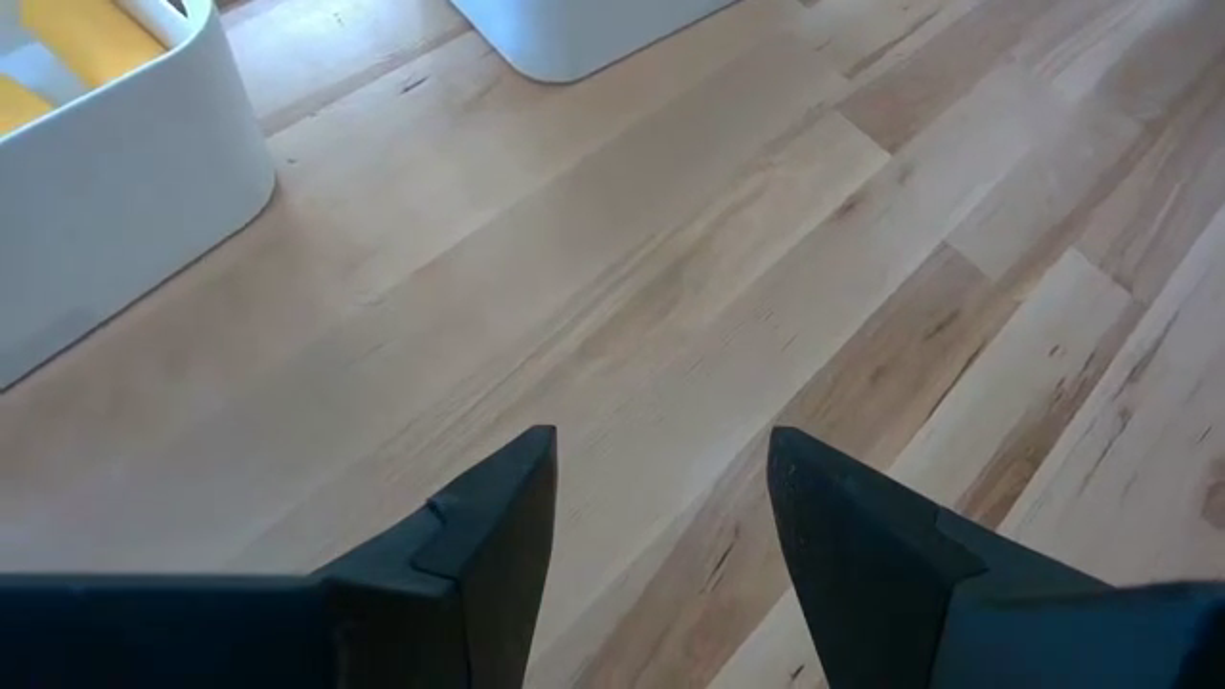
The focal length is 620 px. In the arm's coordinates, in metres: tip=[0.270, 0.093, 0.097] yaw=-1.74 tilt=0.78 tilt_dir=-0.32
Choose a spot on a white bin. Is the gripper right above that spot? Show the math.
White bin: at (138, 180)
Going straight down, the gripper lands at: (601, 542)
Offset right in the image ≈ -0.149 m
Offset up in the image ≈ 0.097 m
Image right, in the arm's axes = (cos(yaw), sin(yaw)) = (cos(-1.74), sin(-1.74)) = (-0.168, -0.986)
Image up, in the arm's axes = (-sin(yaw), cos(yaw)) = (0.986, -0.168)
Move = offset right * image right + offset up * image up = -0.149 * (-0.168, -0.986) + 0.097 * (0.986, -0.168) = (0.121, 0.131) m
New position = tip + move = (0.270, 0.093) + (0.121, 0.131) = (0.391, 0.224) m
Distance to move = sqrt(0.121^2 + 0.131^2) = 0.178 m
Lined up (within 0.02 m)? 0.178 >= 0.02, so no
